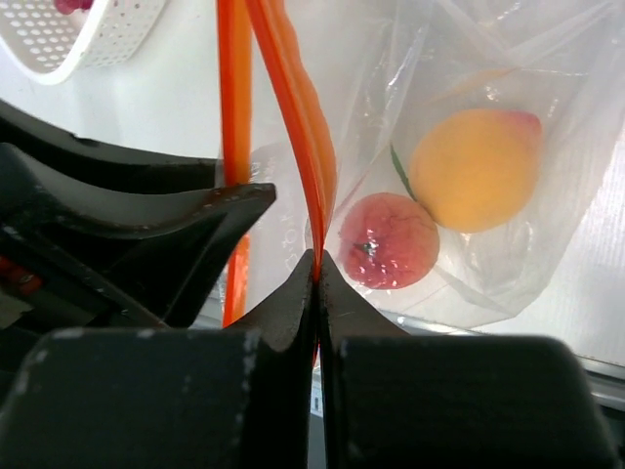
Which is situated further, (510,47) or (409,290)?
(409,290)

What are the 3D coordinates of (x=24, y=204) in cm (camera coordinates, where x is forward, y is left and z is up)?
(8.7, 6.3, 0.4)

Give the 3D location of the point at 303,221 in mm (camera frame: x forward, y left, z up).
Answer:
(376, 2, 2)

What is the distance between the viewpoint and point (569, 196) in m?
0.270

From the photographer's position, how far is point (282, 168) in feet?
1.221

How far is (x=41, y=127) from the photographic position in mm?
115

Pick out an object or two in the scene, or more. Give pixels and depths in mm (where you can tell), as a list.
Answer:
- zipper (305,128)
- red-pink fruit (393,239)
- zip-top bag (547,59): 259 mm
- yellow-orange fruit (474,171)

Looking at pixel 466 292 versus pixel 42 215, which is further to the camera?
pixel 466 292

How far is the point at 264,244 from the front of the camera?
0.406 metres

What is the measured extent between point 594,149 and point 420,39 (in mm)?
147

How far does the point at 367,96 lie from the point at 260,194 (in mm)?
189

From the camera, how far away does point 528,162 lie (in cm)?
25.7

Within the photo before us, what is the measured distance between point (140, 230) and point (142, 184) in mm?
42

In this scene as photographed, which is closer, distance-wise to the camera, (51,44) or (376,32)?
(376,32)

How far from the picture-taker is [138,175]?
141 millimetres

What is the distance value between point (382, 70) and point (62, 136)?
0.254 m

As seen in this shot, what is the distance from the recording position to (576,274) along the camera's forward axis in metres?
0.279

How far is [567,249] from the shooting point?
0.278 m
